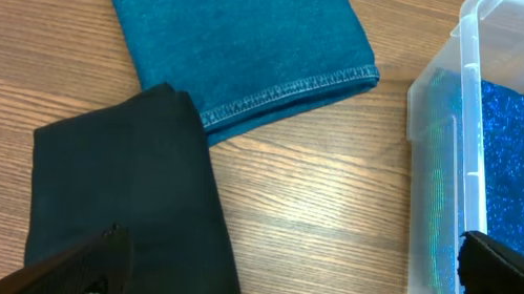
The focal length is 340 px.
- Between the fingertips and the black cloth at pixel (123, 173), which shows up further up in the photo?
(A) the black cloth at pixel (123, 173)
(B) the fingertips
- A
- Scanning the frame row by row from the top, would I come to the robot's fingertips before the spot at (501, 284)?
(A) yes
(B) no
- A
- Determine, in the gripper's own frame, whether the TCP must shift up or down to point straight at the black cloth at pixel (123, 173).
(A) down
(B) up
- A
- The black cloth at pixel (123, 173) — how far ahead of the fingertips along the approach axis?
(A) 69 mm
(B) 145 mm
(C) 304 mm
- B
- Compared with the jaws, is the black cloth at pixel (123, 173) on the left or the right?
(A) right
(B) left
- B
